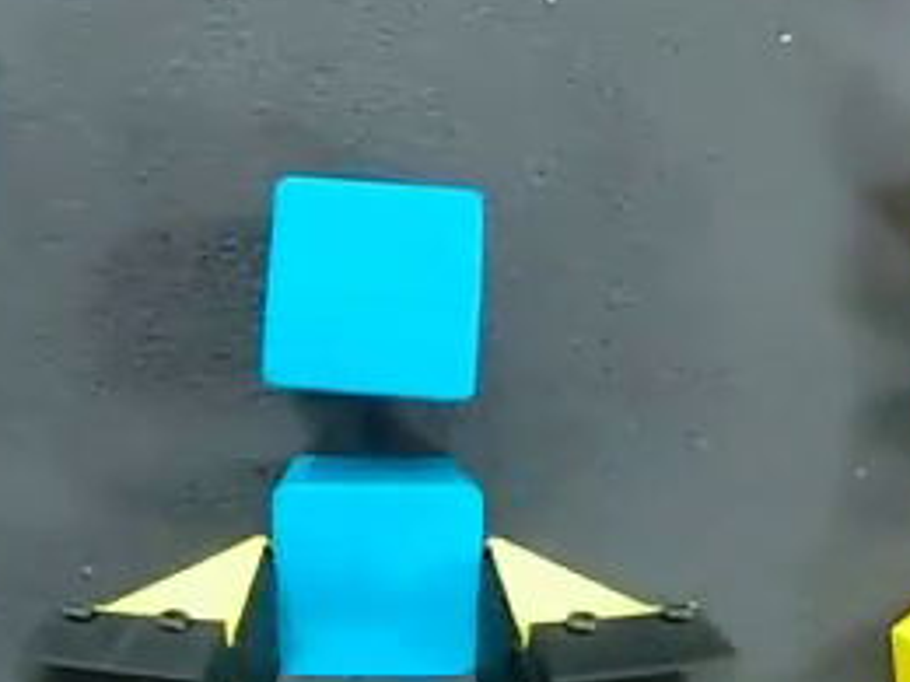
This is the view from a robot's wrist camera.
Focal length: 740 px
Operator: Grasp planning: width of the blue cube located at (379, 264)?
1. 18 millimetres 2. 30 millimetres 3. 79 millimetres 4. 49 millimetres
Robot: 2.
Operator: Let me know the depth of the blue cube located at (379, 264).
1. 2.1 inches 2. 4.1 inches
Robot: 2.
